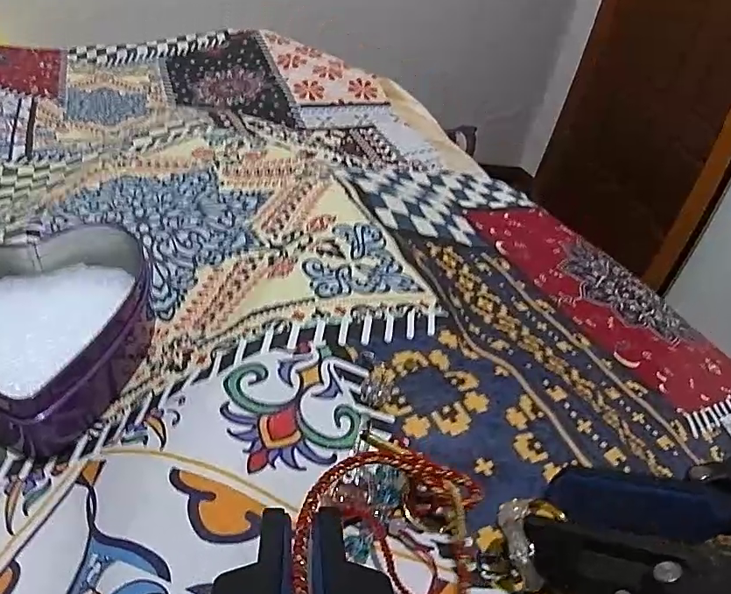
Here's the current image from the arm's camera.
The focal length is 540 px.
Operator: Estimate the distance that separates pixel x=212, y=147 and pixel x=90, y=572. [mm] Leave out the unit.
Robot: 296
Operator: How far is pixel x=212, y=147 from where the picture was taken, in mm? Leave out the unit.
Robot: 354
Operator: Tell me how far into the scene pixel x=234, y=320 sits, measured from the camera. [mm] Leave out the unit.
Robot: 206
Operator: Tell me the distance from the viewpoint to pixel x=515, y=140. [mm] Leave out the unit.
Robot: 2196
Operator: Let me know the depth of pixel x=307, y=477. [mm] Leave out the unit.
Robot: 149
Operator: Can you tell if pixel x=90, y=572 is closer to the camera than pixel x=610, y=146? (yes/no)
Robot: yes
